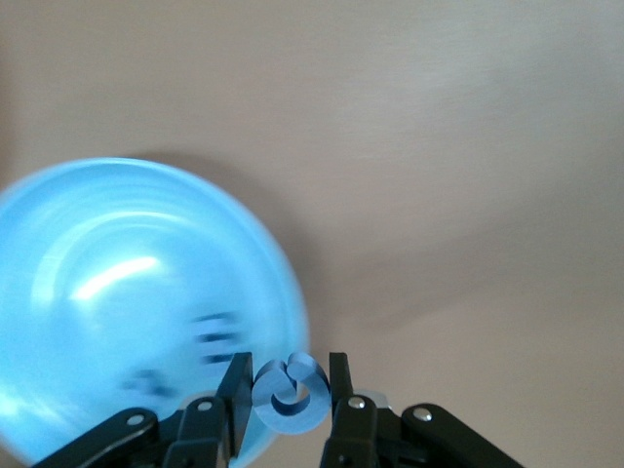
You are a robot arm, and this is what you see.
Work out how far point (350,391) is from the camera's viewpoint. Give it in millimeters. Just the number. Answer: 125
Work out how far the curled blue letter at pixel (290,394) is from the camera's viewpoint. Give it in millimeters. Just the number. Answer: 148
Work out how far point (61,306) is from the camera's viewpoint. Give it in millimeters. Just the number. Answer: 231
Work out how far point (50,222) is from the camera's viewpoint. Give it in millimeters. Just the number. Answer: 219
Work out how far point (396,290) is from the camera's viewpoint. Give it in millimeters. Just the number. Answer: 226
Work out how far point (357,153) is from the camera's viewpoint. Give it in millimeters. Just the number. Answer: 216
